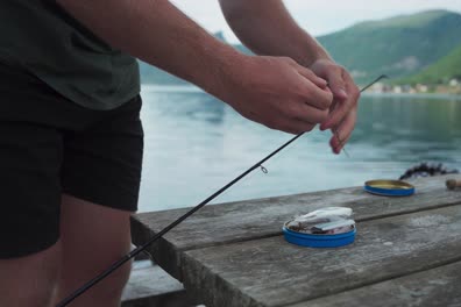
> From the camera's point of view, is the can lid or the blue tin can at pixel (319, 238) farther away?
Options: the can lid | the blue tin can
the can lid
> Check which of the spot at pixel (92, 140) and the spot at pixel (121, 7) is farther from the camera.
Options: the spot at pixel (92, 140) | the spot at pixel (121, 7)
the spot at pixel (92, 140)
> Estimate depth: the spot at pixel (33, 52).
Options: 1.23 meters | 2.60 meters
1.23 meters
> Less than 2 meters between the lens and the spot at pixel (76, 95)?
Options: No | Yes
Yes
